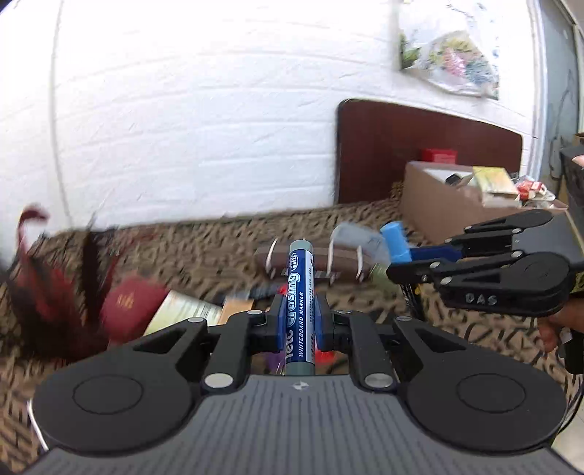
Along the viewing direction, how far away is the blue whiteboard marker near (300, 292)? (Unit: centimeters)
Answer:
13.0 cm
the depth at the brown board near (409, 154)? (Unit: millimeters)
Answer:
641 mm
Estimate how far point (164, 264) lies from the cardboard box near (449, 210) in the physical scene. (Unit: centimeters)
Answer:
44.0 cm
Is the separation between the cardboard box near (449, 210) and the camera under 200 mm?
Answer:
No
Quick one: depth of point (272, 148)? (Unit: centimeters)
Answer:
55.3 cm
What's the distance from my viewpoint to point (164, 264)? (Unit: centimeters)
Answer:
37.5 cm
